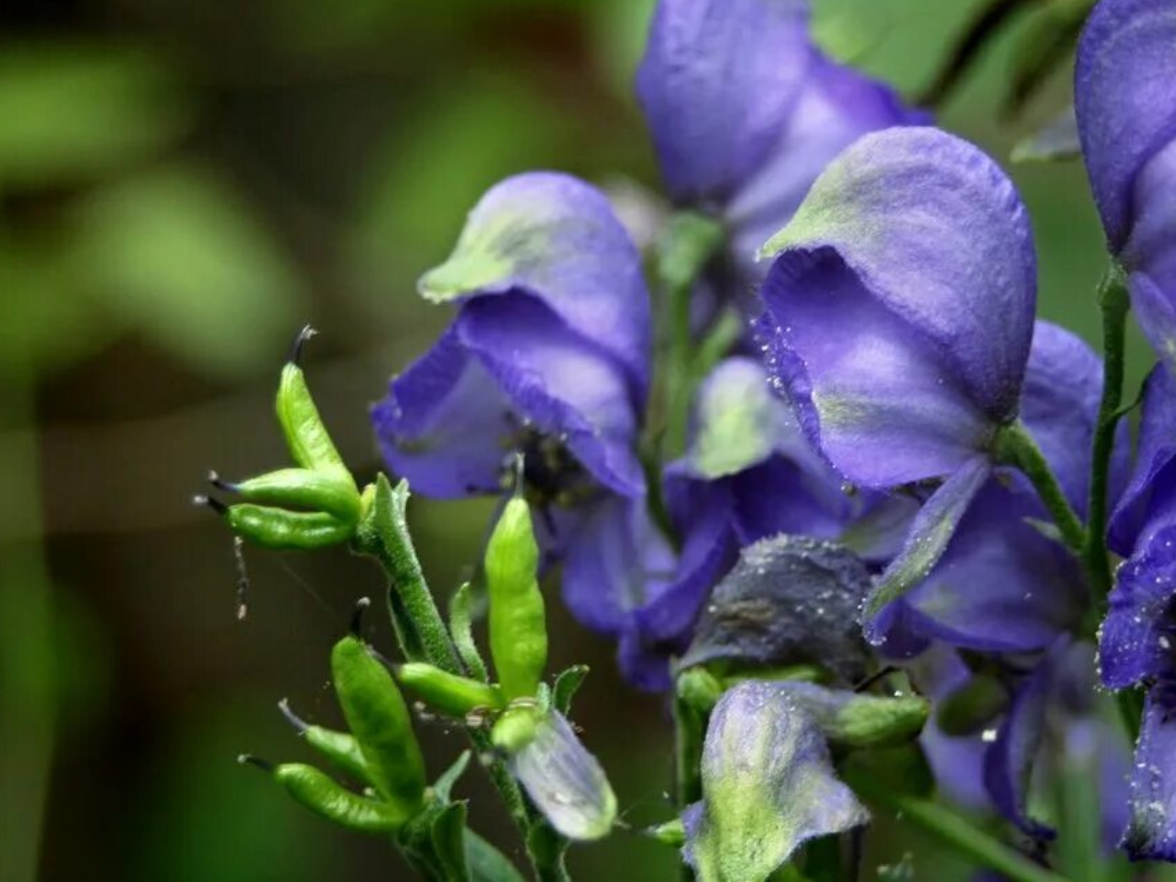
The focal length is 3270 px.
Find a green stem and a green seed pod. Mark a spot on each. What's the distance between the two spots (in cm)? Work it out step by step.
Green stem: pixel (443, 656), depth ≈ 21.8 cm
Green seed pod: pixel (515, 602), depth ≈ 22.1 cm
Offset in the image plane ≈ 0.6 cm
Depth offset = 22.1 − 21.8 = 0.3 cm
Total distance = √(offset in the image plane² + depth offset²) = √(0.6² + 0.3²) = 0.7 cm
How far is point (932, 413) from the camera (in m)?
0.235
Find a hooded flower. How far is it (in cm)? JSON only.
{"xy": [904, 322], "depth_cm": 23.5}
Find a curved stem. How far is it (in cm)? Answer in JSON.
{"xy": [1107, 427], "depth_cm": 22.9}
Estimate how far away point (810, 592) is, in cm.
24.2
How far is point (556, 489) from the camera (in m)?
0.278
